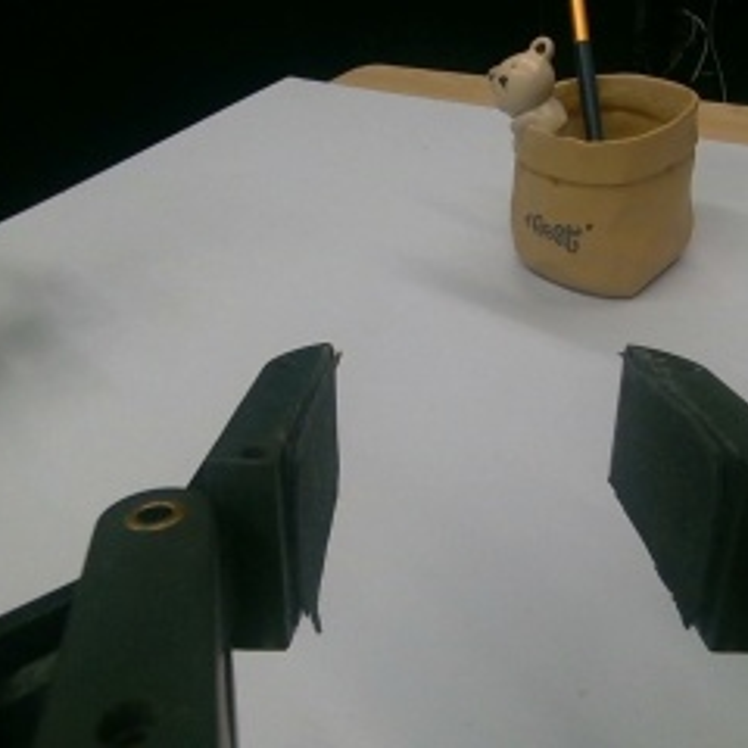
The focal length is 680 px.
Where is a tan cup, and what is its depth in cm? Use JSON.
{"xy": [603, 194], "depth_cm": 28.0}
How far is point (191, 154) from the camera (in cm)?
56.3
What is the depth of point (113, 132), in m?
0.832
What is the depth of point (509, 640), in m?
0.206
